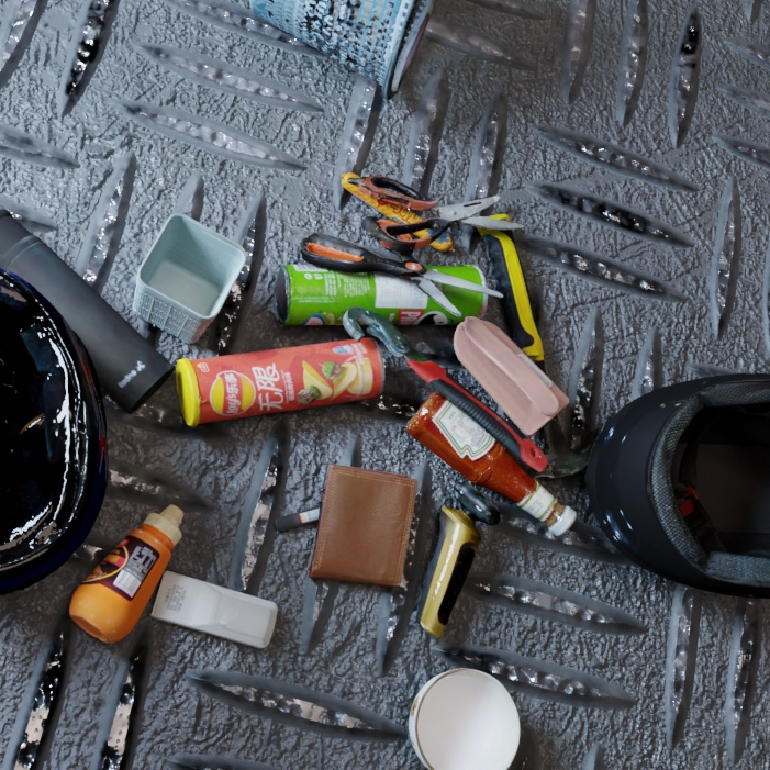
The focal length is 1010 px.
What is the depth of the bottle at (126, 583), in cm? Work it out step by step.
Edges: (183, 513), (82, 629)
True span across the line of sight ≈ 15.2 cm
Apparent span = √((183 - 82)² + (629 - 513)²) = 154 px
Depth = focal length × true span / apparent span = 1010 × 15.2 / 154 = 99.7 cm
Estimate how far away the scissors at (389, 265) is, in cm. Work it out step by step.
Edges: (313, 234), (498, 297)
True span across the line of sight ≈ 21.5 cm
Apparent span = √((498 - 313)² + (297 - 234)²) = 195 px
Depth = focal length × true span / apparent span = 1010 × 21.5 / 195 = 111.4 cm
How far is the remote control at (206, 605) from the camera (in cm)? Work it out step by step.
Edges: (157, 593), (274, 627)
True span across the line of sight ≈ 12.4 cm
Apparent span = √((274 - 157)² + (627 - 593)²) = 122 px
Depth = focal length × true span / apparent span = 1010 × 12.4 / 122 = 102.7 cm
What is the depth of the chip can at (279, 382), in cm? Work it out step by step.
Edges: (178, 393), (384, 369)
True span across the line of sight ≈ 22.1 cm
Apparent span = √((384 - 178)² + (393 - 369)²) = 207 px
Depth = focal length × true span / apparent span = 1010 × 22.1 / 207 = 107.8 cm
